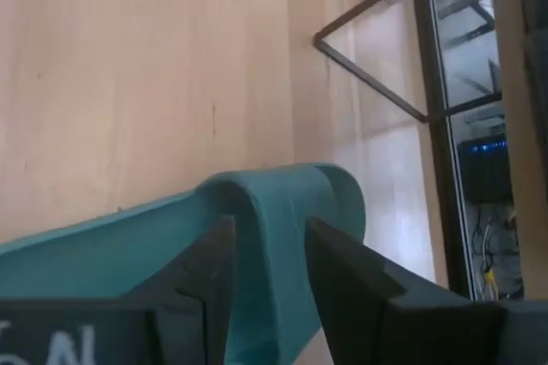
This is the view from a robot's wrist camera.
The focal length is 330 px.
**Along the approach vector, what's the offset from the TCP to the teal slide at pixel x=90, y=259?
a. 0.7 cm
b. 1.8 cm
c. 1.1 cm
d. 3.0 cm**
d

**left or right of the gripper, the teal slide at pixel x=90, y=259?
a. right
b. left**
b

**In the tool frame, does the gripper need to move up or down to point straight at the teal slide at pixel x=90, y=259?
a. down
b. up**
a

